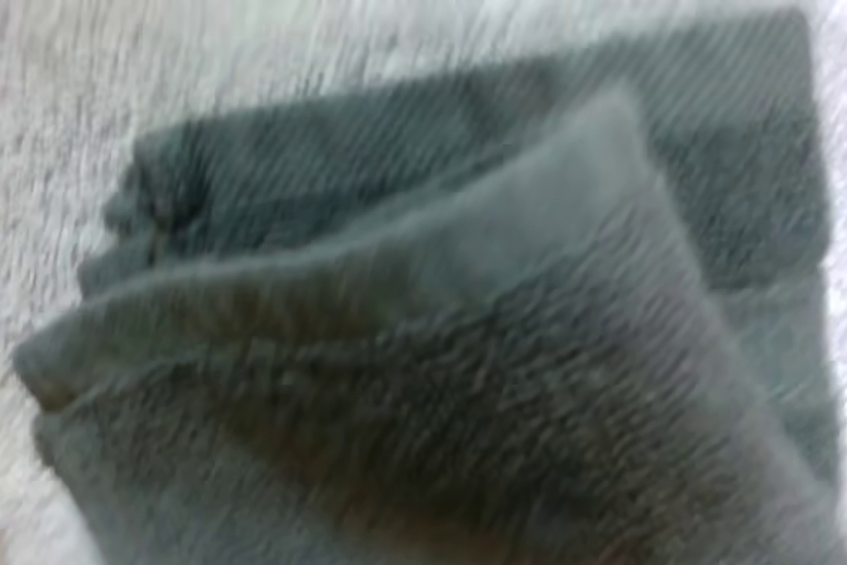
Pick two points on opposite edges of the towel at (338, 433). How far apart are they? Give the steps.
Physical size ≈ 15.9 cm
Endpoints: (65, 482), (822, 347)
Size in the image = √((822 − 65)² + (482 − 347)²) = 769 px
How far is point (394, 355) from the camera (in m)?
0.165
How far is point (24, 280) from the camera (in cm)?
20.0
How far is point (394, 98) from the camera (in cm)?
18.1
